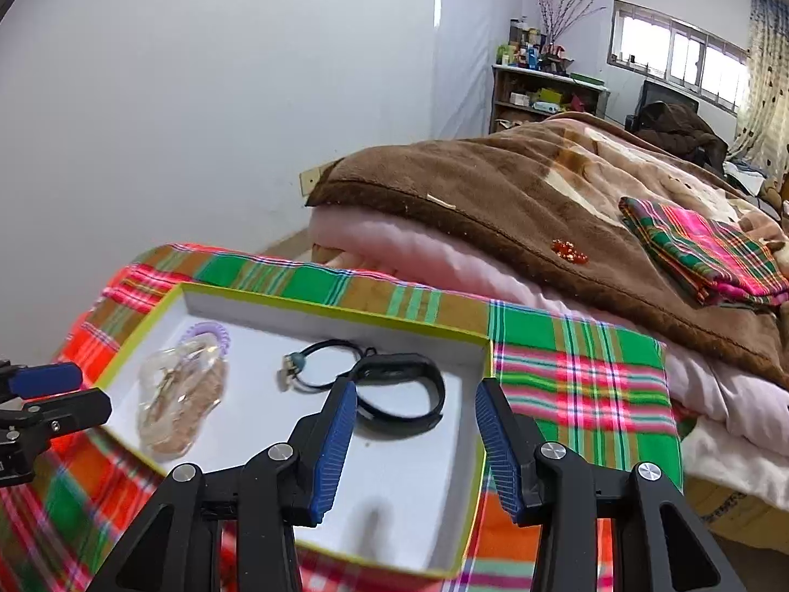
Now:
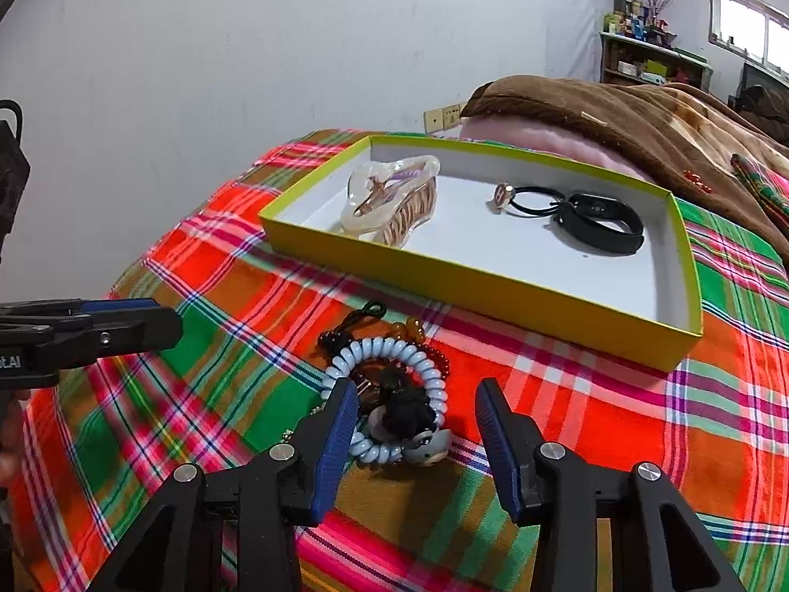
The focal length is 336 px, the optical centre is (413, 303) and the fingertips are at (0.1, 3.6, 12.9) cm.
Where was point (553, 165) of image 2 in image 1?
[348, 320]
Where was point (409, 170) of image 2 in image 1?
[194, 357]
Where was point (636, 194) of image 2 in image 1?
[445, 343]
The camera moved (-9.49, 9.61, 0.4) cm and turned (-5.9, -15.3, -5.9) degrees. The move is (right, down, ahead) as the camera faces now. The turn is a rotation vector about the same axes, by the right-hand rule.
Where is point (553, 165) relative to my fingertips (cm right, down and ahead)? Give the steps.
In image 1: (348, 320)
Lens distortion: too large to triangulate
Depth by eye ≈ 23.7 cm
Right of the camera ≈ 11.3 cm
Down from the camera ≈ -11.1 cm
From the fingertips = (right, down, depth) − fingertips = (11.3, -11.1, 23.7) − (0.1, 3.6, 12.9) = (11.2, -14.7, 10.8) cm
Between the fingers? no
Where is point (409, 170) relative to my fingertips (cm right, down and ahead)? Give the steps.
In image 1: (194, 357)
Lens distortion: too large to triangulate
Depth by eye ≈ 23.0 cm
Right of the camera ≈ -0.3 cm
Down from the camera ≈ -9.6 cm
From the fingertips = (right, down, depth) − fingertips = (-0.3, -9.6, 23.0) − (0.1, 3.6, 12.9) = (-0.4, -13.2, 10.1) cm
Between the fingers? no
